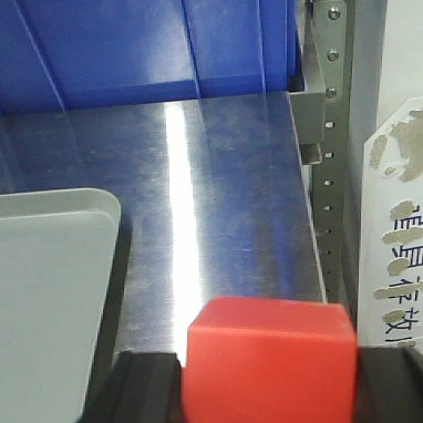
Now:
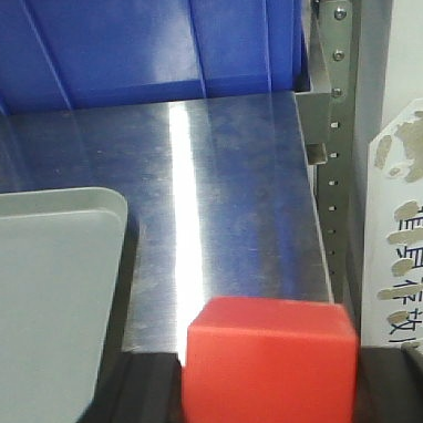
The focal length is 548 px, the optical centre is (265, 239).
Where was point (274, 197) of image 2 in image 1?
[267, 197]
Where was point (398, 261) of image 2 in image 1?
[393, 261]
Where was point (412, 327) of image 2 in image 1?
[408, 326]
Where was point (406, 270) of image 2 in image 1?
[402, 270]
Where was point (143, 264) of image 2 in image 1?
[136, 264]
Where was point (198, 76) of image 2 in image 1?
[192, 77]
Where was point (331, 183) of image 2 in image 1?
[326, 183]
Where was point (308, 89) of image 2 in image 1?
[302, 89]
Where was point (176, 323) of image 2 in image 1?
[170, 324]
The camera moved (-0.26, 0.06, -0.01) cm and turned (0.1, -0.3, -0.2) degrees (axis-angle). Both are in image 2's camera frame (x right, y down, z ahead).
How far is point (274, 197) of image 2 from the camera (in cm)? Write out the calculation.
Match in image 1: (267, 197)
Lens distortion: small
With the camera's turn undone = (267, 197) rotated by (-0.1, 0.3, 0.2) degrees = (270, 198)
Disparity in x = 270 − 274 = -4 px, too small to triangulate
Depth ≈ 41.4 cm
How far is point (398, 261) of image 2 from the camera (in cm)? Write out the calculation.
Match in image 1: (393, 261)
Lens distortion: small
With the camera's turn undone = (393, 261) rotated by (-0.1, 0.3, 0.2) degrees = (396, 262)
Disparity in x = 396 − 398 = -2 px, too small to triangulate
Depth ≈ 96.9 cm
